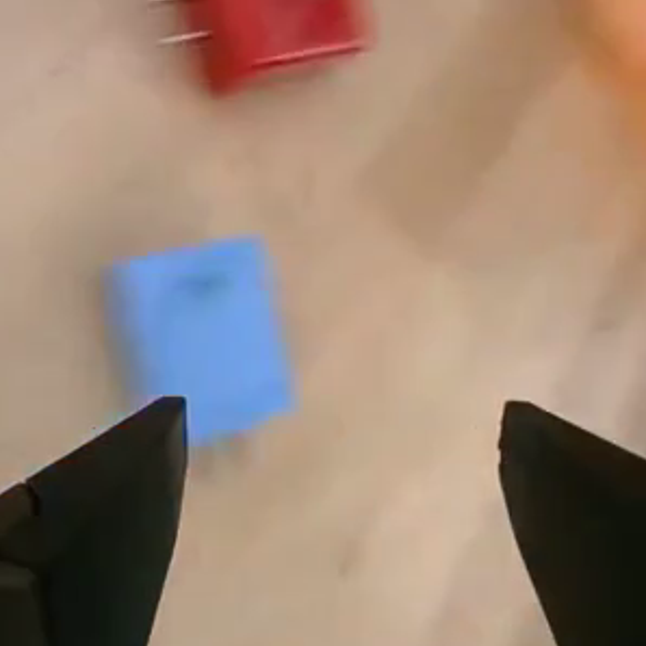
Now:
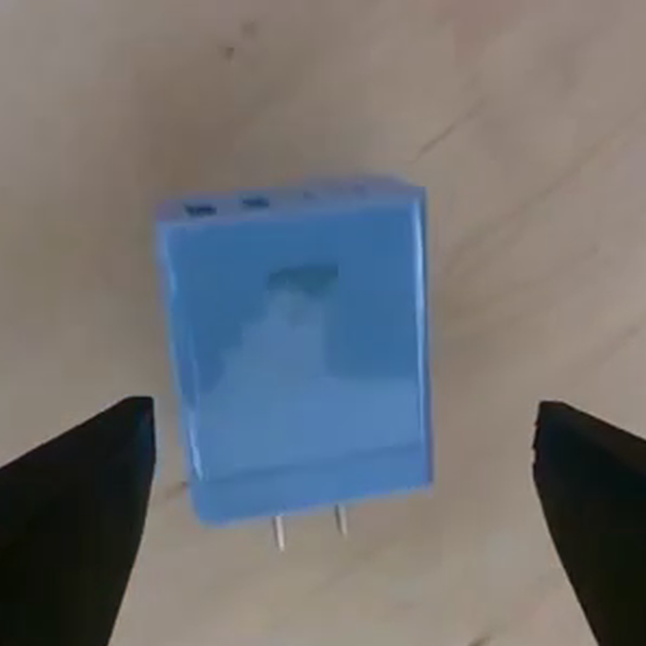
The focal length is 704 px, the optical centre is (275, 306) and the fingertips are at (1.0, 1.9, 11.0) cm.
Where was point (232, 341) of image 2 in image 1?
[174, 329]
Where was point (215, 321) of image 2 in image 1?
[163, 319]
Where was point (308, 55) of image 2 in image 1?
[169, 185]
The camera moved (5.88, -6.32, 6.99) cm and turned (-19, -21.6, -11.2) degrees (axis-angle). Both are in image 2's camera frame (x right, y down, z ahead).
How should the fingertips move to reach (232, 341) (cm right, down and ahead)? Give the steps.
In image 1: (174, 329)
Lens distortion: small
Without the rotation = (174, 329) rotated by (19, 21.6, 11.2) degrees = (467, 92)
Parallax in y = 92 - 341 = -249 px
Pixels from centre = 92 - 306 = -214 px
Depth = (focal length · move down - pixels from centre · move ahead) / parallax = (704 · (-6.32) - (-214) · 6.99) / (-249) = (-4449.28 - (-1495.86)) / (-249) = -2953.42 / (-249) = 11.9 cm
Right of the camera = (x - centre x) · depth / focal length = (232 - 275) · 11.9 / 704 = -0.7 cm
Down from the camera = (y - centre y) · depth / focal length = (341 - 306) · 11.9 / 704 = 0.6 cm
Offset = (right, down, depth) - fingertips = (-0.7, 0.6, 11.9) - (1.0, 1.9, 11.0) = (-1.7, -1.3, 0.9) cm
Is that point where the fingertips would close? maybe
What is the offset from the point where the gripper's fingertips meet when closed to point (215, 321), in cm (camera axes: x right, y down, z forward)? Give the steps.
In image 1: (163, 319)
Lens distortion: small
Without the rotation = (163, 319) rotated by (19, 21.6, 11.2) degrees = (458, 79)
Parallax in x = 458 - 215 = 243 px
Pixels from centre = 458 - 275 = 183 px
Depth = (focal length · move right - pixels from centre · move ahead) / parallax = (704 · 5.88 - 183 · 6.99) / 243 = (4139.52 - 1279.17) / 243 = 2860.35 / 243 = 11.8 cm
Right of the camera = (x - centre x) · depth / focal length = (215 - 275) · 11.8 / 704 = -1.0 cm
Down from the camera = (y - centre y) · depth / focal length = (321 - 306) · 11.8 / 704 = 0.3 cm
Offset = (right, down, depth) - fingertips = (-1.0, 0.3, 11.8) - (1.0, 1.9, 11.0) = (-2.0, -1.6, 0.8) cm
Is that point where the fingertips would close? maybe
